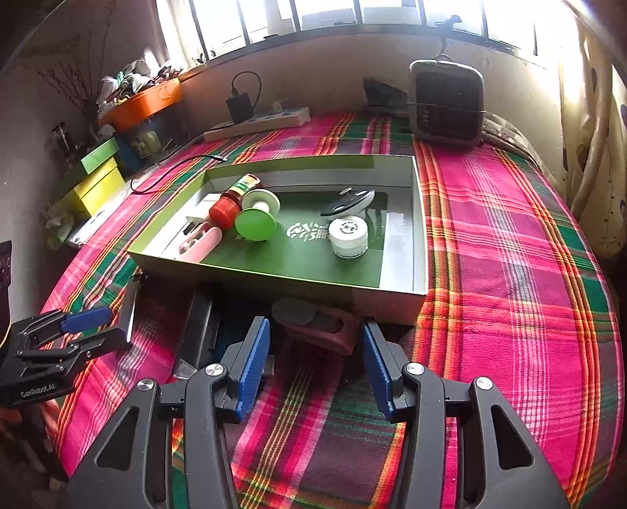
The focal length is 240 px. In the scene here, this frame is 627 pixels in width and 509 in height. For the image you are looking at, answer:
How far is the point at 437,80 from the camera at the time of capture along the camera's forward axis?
0.741ft

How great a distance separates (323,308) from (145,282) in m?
0.185

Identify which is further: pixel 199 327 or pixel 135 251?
pixel 135 251

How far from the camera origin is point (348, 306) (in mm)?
130

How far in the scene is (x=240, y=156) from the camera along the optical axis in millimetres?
360

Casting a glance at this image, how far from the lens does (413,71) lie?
238 mm

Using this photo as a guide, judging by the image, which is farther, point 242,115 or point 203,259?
point 242,115

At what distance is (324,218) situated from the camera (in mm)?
207

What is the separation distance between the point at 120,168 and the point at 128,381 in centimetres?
65.0

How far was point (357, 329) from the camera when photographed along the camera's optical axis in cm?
12.6

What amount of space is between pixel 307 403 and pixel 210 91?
0.737 m

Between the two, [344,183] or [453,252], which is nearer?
[453,252]

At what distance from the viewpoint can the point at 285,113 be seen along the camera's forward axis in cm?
42.9

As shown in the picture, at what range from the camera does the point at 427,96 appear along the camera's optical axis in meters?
0.251

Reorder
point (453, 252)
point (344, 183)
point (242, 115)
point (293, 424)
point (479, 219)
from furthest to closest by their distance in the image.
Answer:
point (242, 115), point (344, 183), point (479, 219), point (453, 252), point (293, 424)

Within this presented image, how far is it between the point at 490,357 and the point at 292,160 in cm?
24.0

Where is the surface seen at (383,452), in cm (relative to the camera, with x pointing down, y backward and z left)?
(9.3, -8.8, -3.5)

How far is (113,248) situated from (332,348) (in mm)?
339

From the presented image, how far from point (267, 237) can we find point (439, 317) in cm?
14.5

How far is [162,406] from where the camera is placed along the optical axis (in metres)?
0.060

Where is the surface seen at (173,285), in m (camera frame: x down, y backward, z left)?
(0.020, -0.188, 0.123)

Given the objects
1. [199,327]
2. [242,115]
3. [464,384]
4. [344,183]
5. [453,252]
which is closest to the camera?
[464,384]

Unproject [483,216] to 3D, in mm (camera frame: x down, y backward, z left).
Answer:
(-44, -183, -162)
